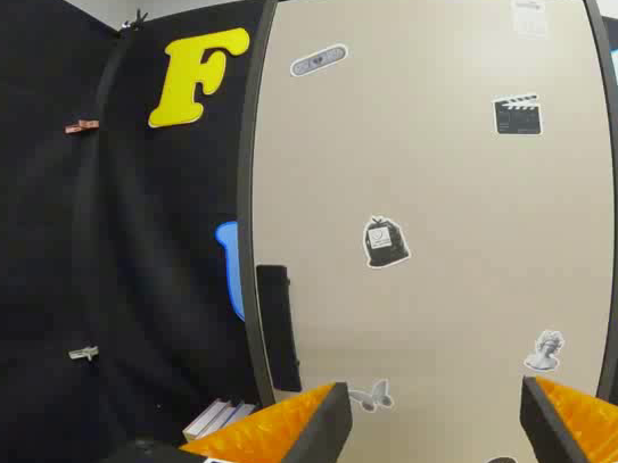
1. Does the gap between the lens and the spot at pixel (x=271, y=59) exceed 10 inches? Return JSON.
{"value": true}
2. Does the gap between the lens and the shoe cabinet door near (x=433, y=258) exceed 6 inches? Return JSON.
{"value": true}
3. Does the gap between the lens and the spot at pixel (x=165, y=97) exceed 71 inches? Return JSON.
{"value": false}
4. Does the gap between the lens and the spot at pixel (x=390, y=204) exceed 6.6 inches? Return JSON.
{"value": true}
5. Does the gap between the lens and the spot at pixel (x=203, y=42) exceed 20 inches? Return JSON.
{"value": true}
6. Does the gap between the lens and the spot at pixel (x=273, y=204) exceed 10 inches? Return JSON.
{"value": true}
